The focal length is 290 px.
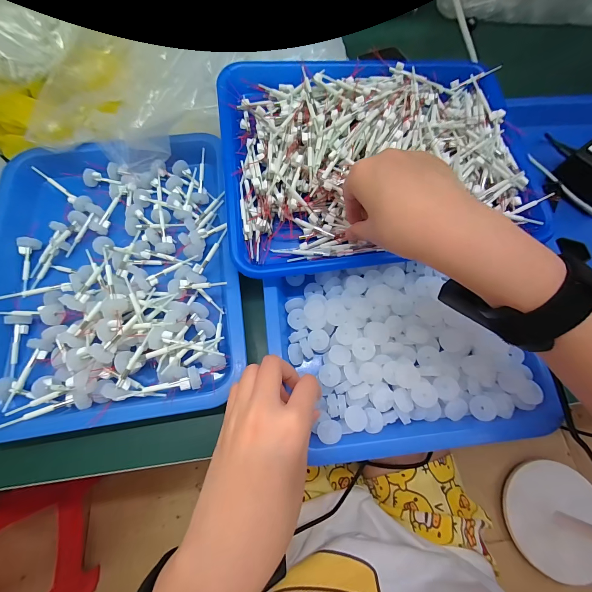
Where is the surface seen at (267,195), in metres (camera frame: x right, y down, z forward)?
(-0.028, -0.100, 0.286)

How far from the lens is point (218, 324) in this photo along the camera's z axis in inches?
11.73

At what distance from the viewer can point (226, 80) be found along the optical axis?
0.31 metres

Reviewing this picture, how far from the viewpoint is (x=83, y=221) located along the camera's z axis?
33.7cm

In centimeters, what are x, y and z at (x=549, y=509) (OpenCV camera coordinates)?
(88.9, 74.8, 101.3)

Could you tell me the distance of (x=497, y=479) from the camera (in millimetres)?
931

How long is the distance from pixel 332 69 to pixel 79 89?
0.30m

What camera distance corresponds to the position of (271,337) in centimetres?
27.7

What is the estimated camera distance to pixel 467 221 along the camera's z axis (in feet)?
0.56

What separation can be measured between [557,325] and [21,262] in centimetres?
48.7

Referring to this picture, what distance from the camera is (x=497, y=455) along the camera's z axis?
94.8cm

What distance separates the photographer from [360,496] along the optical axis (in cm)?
40.3

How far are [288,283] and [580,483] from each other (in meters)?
1.28

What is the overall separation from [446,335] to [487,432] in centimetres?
9.9

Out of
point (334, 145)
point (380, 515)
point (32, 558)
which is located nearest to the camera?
point (334, 145)

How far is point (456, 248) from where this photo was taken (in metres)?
0.17

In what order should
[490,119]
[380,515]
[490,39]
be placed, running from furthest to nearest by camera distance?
[490,39] > [380,515] > [490,119]

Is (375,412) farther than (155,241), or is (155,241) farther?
(155,241)

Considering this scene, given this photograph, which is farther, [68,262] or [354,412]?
[68,262]

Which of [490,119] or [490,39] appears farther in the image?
[490,39]

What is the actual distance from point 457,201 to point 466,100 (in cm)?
25.4

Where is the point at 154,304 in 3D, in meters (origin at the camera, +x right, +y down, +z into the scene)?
(-0.138, 0.008, 0.281)

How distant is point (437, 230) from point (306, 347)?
0.16 meters
